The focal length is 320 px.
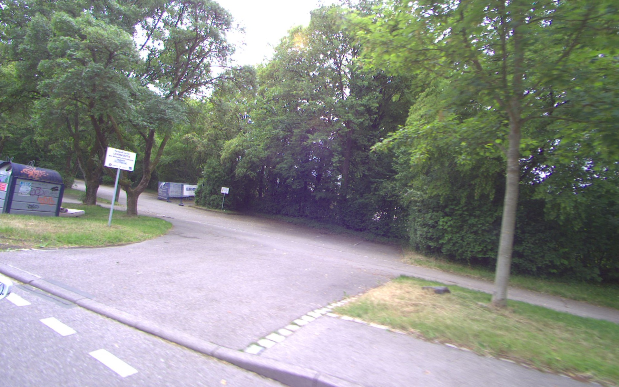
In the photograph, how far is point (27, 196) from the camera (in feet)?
30.7

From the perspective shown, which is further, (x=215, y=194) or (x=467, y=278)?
(x=215, y=194)

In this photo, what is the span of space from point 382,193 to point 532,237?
9.00 meters

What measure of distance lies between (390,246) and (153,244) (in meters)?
14.4

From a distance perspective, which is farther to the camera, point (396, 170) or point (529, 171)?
point (396, 170)

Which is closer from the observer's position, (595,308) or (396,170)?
(595,308)

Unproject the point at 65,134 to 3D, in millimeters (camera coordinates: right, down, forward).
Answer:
(-11883, -3147, 15403)

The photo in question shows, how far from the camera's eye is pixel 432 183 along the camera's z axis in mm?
12984

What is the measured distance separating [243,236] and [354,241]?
26.3 ft

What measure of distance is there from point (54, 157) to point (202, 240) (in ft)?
88.2

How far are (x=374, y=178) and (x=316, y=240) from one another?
9765 millimetres

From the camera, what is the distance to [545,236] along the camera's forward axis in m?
11.3

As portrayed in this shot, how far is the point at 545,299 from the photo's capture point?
27.5ft

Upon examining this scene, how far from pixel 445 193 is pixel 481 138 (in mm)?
6198

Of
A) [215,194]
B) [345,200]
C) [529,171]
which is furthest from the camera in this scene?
[215,194]

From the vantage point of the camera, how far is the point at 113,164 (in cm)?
863

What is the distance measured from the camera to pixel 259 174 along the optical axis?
30.6 meters

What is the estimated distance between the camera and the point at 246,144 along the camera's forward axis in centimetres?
2677

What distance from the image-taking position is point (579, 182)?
9.09 metres

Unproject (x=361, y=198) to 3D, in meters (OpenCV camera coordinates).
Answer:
(3.50, -0.22, 21.99)

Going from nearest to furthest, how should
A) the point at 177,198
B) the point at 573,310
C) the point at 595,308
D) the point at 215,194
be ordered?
the point at 573,310 < the point at 595,308 < the point at 215,194 < the point at 177,198

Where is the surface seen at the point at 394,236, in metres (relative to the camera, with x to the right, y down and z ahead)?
(5.37, 2.14, 20.58)

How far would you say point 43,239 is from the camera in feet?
21.2
